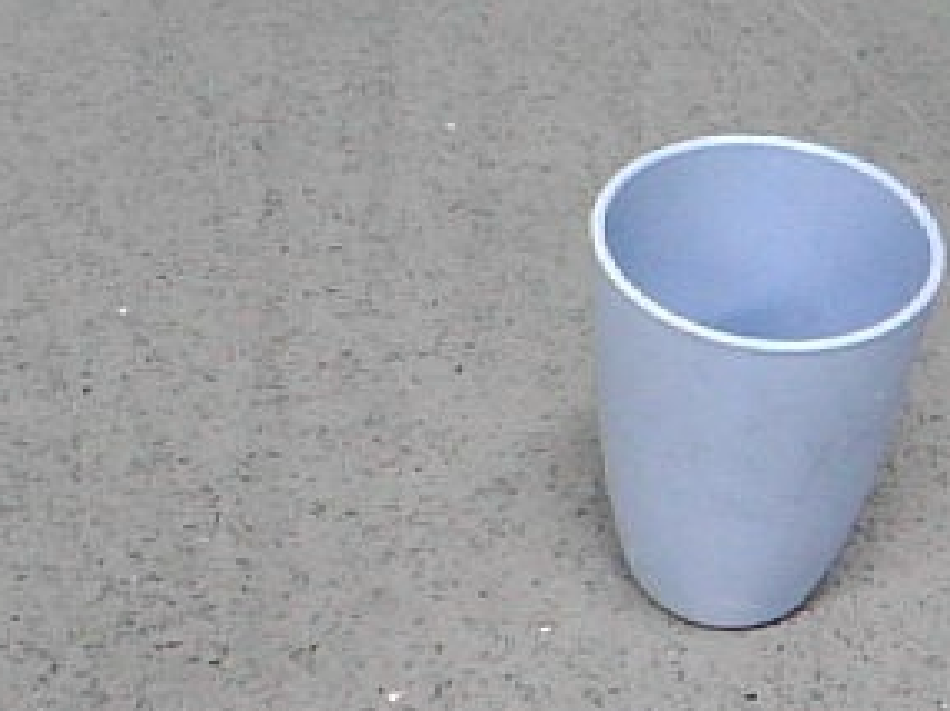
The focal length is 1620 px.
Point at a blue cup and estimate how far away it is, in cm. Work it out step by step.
Pixel: (768, 270)
Edges: (768, 137), (768, 619)
Apparent size = 619 − 137 = 482 px
Real size ≈ 11.8 cm
Distance from the camera = focal length × real size / apparent size = 1620 × 11.8 / 482 = 39.7 cm
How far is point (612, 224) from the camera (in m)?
0.366
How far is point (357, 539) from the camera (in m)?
0.432
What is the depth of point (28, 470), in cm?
44.0
